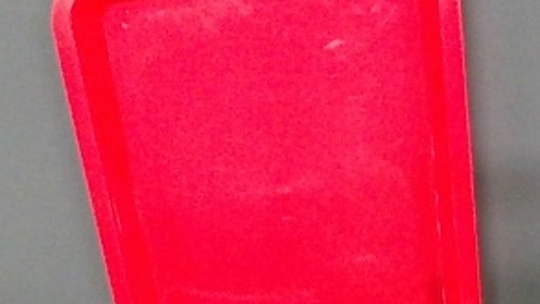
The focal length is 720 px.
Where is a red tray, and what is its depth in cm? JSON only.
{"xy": [268, 93], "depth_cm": 49.5}
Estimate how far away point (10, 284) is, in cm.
55.9
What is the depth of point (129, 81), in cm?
50.2
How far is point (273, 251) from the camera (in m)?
0.529
